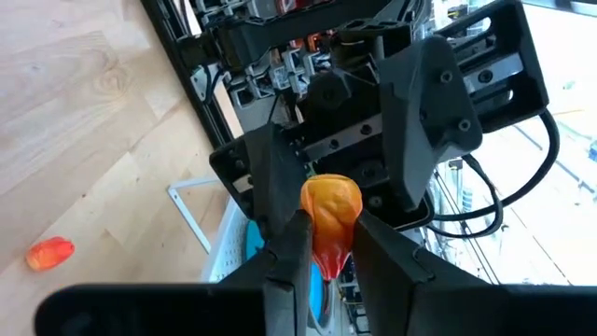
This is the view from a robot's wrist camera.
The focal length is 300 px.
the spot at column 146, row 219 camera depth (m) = 0.412
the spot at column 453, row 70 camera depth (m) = 0.131
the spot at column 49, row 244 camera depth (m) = 0.264
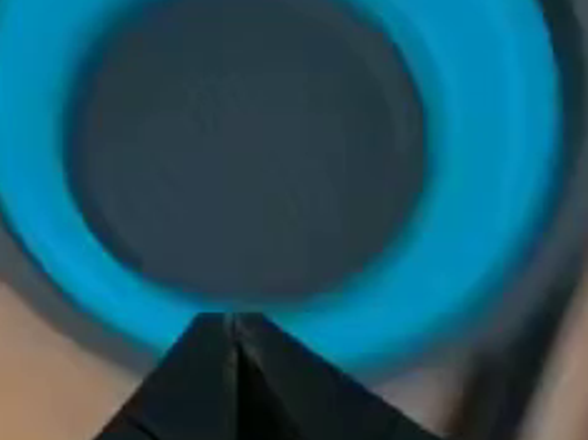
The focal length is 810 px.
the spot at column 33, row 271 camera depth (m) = 0.214
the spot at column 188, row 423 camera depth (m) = 0.072
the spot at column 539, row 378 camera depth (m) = 0.307
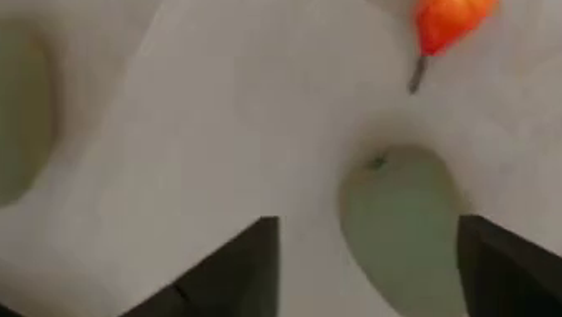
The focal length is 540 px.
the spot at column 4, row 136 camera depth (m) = 0.192
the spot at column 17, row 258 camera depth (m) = 0.250
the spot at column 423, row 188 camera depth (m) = 0.179
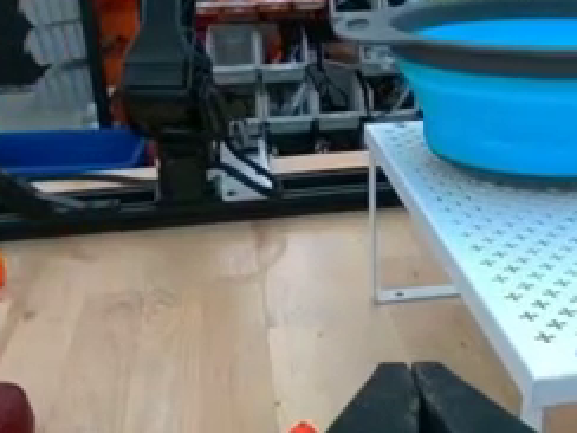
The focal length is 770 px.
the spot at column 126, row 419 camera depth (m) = 0.472
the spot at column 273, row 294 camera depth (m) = 0.614
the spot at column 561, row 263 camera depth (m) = 0.330
